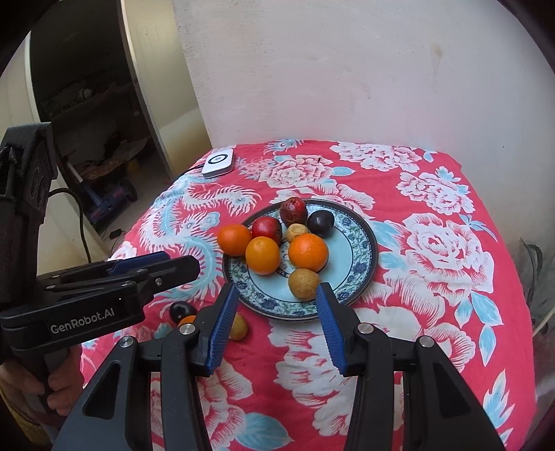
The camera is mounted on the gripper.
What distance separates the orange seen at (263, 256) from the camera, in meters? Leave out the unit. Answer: 0.178
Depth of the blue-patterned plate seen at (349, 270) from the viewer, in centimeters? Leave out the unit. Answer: 18.2
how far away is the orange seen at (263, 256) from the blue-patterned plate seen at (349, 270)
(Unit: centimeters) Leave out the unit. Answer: 7.8
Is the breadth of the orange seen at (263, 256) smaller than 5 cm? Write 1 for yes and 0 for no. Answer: 1
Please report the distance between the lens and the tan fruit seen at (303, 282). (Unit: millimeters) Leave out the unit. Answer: 156
